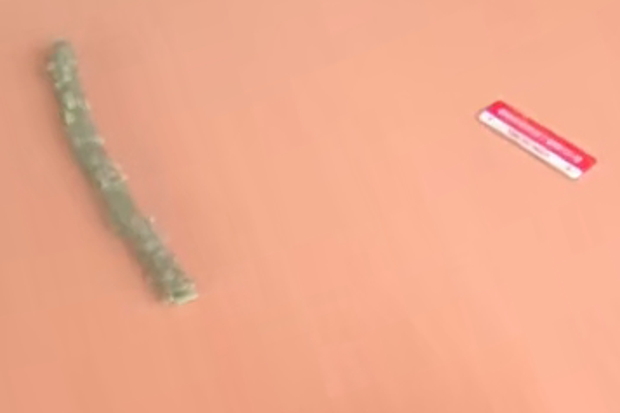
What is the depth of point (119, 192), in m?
0.540
